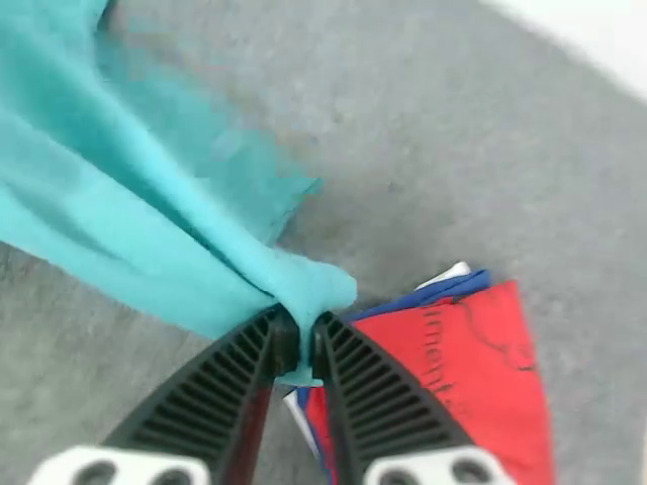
Question: Does the camera see the point at x=374, y=382 at a greater distance than the point at x=633, y=174? Return JSON.
Answer: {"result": false}

Question: What distance is there between the point at x=287, y=342 and the point at x=562, y=126? In centimetres, please. Return JSON.
Answer: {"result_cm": 43.4}

Question: If you measured straight from the point at x=585, y=106 to the point at x=374, y=382 with a ruler, what would you get? In centimetres, please. Return JSON.
Answer: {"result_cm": 48.0}

Question: How long would a straight line from the point at x=633, y=174 to the point at x=603, y=348 be? In centimetres, please. Return JSON.
Answer: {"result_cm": 19.0}

Question: between the point at x=603, y=348 and the point at x=287, y=342 which is further from camera
Return JSON.
Answer: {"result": "point at x=603, y=348"}

Question: Is the point at x=483, y=415 nearer the camera than the point at x=562, y=126, or is it the reverse? Return JSON.
Answer: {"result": "point at x=483, y=415"}

